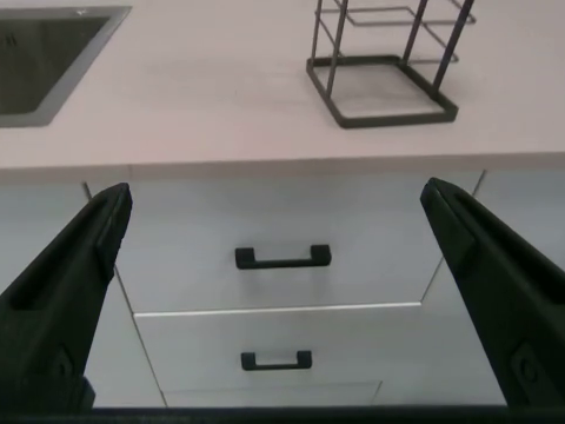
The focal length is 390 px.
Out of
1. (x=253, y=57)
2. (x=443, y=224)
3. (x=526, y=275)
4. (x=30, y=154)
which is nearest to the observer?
(x=526, y=275)

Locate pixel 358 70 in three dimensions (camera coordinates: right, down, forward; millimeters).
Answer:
(81, -155, 429)

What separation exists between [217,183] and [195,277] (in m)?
0.119

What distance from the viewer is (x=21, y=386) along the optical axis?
2.34 inches

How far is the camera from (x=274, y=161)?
0.305 meters

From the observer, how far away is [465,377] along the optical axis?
23.92 inches

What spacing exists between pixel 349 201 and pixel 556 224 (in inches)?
8.46

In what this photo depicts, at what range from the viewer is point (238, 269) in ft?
1.233

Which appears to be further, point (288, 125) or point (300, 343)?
point (300, 343)

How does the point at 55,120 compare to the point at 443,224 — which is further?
the point at 55,120

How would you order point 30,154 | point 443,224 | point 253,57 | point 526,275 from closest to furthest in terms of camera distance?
point 526,275
point 443,224
point 30,154
point 253,57

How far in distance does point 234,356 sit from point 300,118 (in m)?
0.317

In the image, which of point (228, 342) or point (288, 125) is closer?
point (288, 125)

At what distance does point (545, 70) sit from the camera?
44.6 cm

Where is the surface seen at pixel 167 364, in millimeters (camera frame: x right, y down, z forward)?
(-150, 199, 480)

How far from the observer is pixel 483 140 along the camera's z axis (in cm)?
33.9

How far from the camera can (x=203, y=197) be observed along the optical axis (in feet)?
1.034

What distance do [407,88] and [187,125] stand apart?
22.6cm

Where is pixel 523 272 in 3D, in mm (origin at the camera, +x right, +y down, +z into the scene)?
(55, 14, 92)

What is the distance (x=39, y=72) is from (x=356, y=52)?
20.02 inches

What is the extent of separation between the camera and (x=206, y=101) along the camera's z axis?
35.9cm

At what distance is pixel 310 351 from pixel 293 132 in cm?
30.6

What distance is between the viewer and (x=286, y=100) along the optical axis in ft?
1.219
